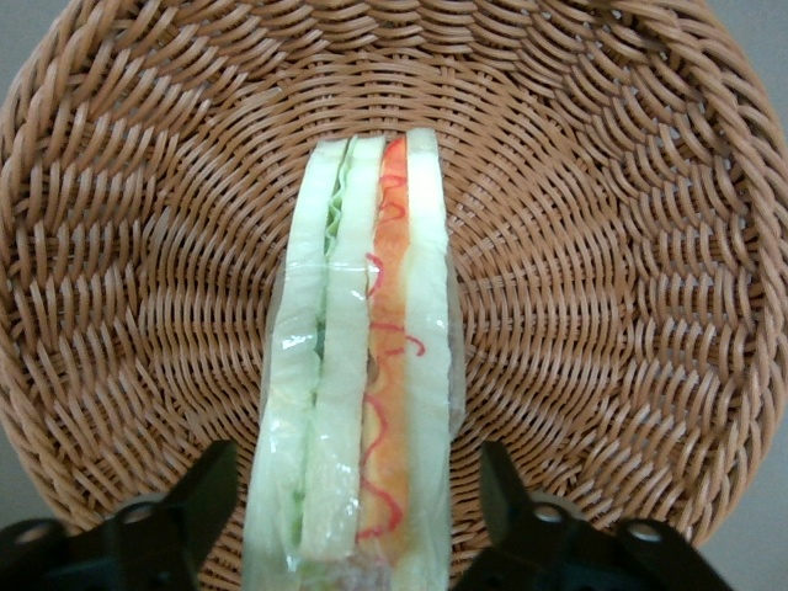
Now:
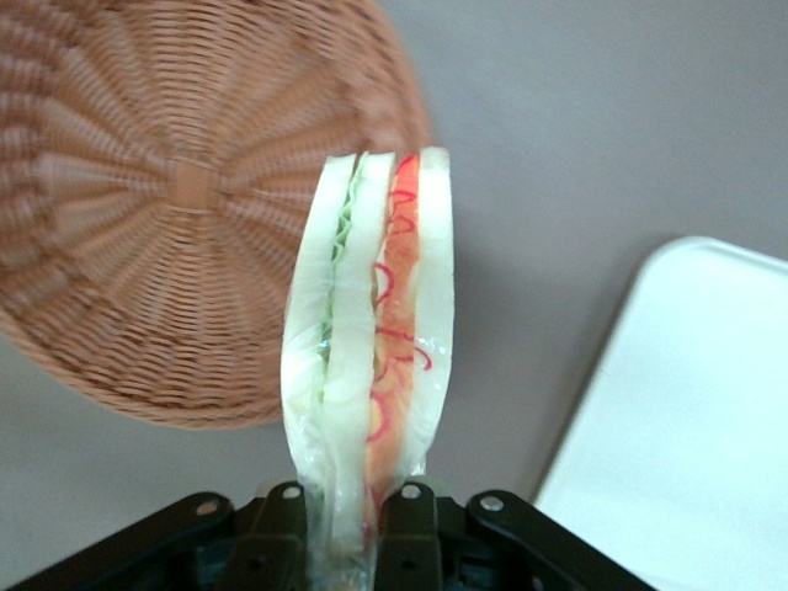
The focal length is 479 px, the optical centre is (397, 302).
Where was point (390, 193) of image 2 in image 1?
moved
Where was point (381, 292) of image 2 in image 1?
moved
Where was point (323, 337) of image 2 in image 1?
moved
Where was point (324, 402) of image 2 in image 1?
moved
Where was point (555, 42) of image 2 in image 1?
out of view
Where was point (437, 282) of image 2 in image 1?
moved
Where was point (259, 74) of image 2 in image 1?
[520, 195]
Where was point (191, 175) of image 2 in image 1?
hidden
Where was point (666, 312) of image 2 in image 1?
out of view
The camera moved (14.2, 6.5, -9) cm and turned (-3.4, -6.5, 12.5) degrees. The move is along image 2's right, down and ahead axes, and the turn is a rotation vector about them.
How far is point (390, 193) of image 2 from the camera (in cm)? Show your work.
Match in image 1: it moved, so can't triangulate
Depth by eye ≈ 15.2 cm
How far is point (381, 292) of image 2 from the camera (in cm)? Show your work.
Match in image 1: it moved, so can't triangulate
Depth by eye ≈ 13.5 cm
